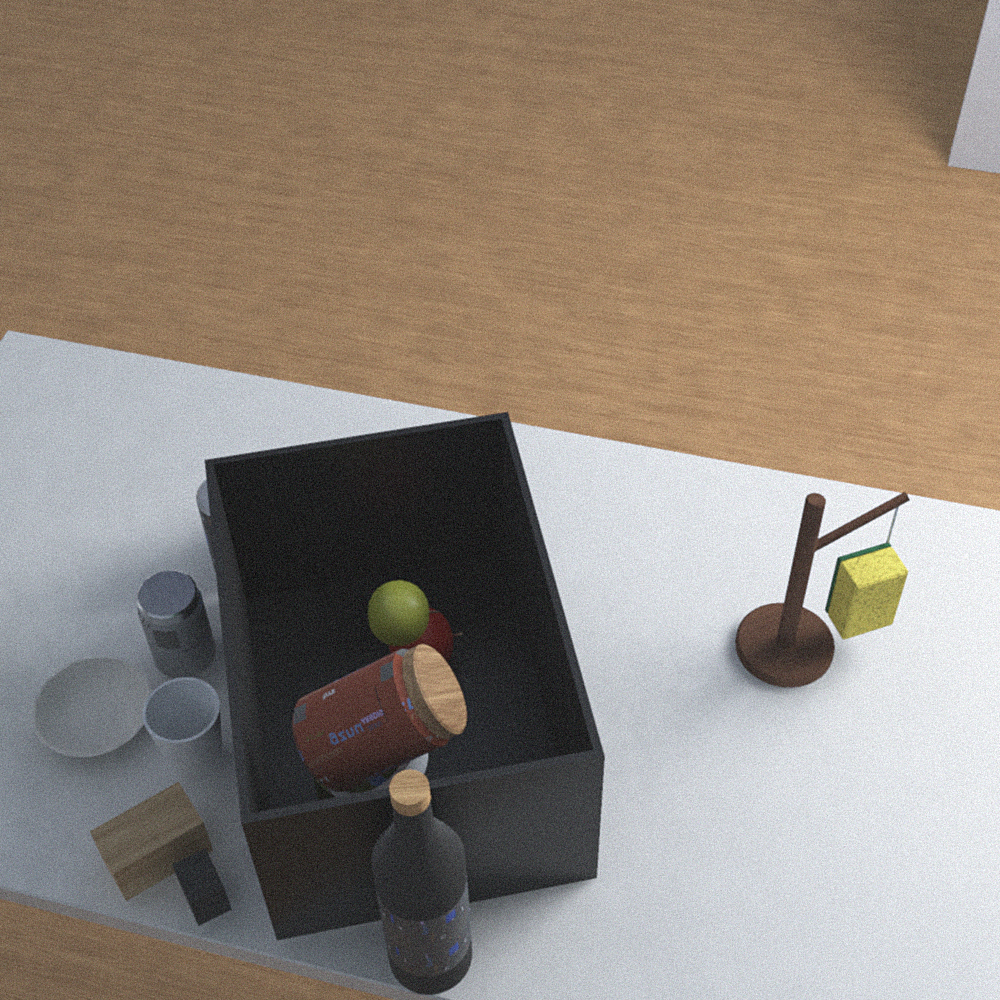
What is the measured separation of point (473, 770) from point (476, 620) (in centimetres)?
18.1

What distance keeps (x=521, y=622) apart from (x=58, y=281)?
1.907m

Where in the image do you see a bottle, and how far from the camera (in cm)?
[422, 892], 121.9 cm

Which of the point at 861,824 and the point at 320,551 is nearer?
the point at 861,824

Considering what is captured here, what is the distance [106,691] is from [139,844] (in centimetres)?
22.0

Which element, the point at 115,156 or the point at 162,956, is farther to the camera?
the point at 115,156

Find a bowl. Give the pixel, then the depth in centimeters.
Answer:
[91, 706], 156.2 centimeters

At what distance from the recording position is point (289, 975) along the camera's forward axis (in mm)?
2205

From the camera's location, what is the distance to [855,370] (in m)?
2.968

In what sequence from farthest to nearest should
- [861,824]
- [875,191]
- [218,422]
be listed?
[875,191]
[218,422]
[861,824]

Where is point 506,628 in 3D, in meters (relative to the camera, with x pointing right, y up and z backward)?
(0.007, -0.135, -1.616)

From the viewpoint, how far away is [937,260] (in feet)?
10.395

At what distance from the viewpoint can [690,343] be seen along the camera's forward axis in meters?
3.024

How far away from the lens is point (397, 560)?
1.650 metres

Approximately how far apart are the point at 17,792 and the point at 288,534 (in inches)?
14.41

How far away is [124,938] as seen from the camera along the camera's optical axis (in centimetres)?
224.6

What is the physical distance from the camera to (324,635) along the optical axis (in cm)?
161.5

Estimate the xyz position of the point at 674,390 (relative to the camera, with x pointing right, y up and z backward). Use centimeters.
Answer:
(33.4, 21.0, -294.2)

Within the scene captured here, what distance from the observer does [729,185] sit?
10.951ft
